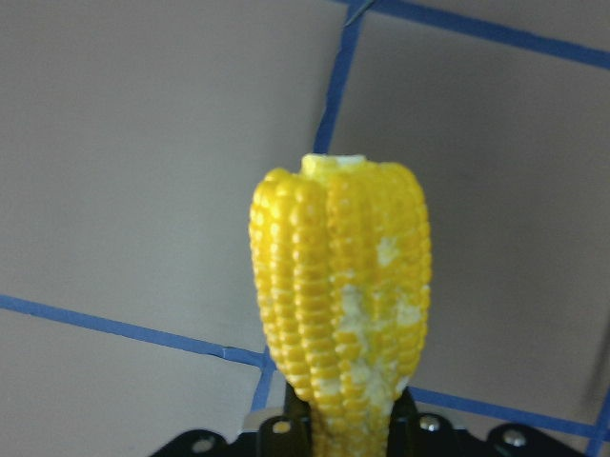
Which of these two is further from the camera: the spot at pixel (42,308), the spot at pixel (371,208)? The spot at pixel (42,308).
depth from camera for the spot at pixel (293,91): 27.5 centimeters.
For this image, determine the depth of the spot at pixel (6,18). 27.0 centimeters.
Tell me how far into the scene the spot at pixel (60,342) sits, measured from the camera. 30.8 centimeters.
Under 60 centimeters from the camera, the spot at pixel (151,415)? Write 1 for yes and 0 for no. 1
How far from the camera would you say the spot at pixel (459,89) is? 27.3 centimeters.
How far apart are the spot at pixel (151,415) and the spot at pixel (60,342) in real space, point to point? 8.2 centimeters.
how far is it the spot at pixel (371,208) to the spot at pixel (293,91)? 18.8 centimeters.
